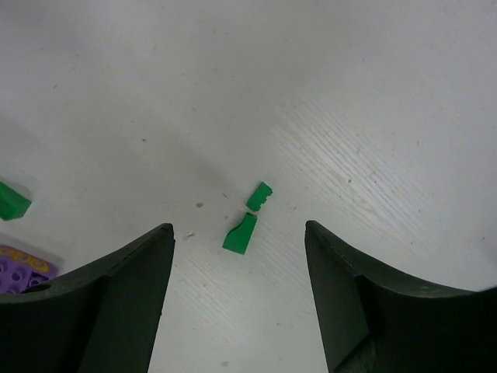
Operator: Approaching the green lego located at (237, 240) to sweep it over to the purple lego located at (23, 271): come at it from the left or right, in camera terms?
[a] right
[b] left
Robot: a
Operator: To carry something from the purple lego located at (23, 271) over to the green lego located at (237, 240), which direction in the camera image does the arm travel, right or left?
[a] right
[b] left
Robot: a
